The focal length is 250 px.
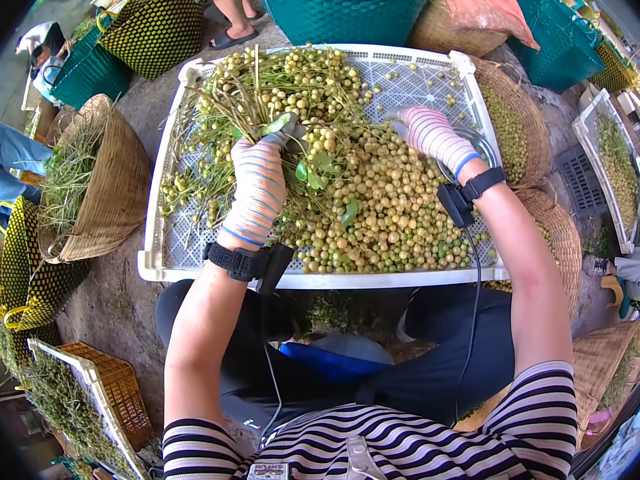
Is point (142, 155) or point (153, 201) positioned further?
point (142, 155)

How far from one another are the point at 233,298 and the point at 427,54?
73.1 centimetres

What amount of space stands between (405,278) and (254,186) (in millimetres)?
312

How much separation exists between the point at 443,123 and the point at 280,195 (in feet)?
0.888

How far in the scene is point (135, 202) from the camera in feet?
2.163

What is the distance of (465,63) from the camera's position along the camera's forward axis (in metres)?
0.456

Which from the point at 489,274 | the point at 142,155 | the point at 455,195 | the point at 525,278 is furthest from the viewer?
the point at 142,155

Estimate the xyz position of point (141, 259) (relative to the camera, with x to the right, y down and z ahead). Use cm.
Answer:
(-38.6, 4.5, 43.0)

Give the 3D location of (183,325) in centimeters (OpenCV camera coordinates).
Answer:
(-15.4, 9.6, 23.5)

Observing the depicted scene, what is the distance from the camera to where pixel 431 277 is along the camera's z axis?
42.1 centimetres

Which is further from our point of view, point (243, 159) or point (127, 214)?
point (127, 214)

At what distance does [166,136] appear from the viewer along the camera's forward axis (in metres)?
0.497

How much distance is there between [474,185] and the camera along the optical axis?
271mm

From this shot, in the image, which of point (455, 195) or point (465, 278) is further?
point (465, 278)

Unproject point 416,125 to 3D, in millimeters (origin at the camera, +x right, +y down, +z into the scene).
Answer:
(143, -171, 320)

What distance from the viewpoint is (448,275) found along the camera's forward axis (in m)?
0.417

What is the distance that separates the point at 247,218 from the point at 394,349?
2.239 ft

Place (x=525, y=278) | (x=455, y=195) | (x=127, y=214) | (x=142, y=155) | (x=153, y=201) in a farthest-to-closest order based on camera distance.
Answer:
(x=142, y=155) > (x=127, y=214) > (x=153, y=201) > (x=455, y=195) > (x=525, y=278)

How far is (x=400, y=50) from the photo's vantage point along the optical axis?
1.610 feet

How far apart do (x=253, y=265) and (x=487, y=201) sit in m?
0.304

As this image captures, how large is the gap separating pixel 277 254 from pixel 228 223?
0.077 metres

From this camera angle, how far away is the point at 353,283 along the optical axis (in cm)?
42.8

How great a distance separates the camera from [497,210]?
0.254 m
